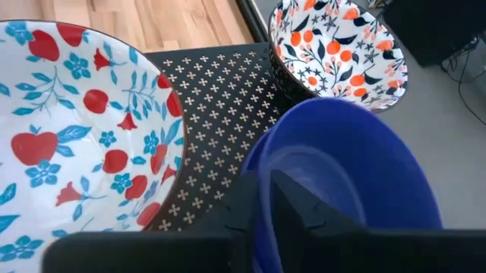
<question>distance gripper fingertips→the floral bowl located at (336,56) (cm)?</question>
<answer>~18.4 centimetres</answer>
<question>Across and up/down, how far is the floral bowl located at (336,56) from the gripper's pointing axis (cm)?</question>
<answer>right: 8.3 centimetres, then up: 4.6 centimetres</answer>
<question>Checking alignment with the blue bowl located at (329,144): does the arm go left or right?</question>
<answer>right</answer>
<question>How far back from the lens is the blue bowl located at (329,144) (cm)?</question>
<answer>~15.6 centimetres</answer>
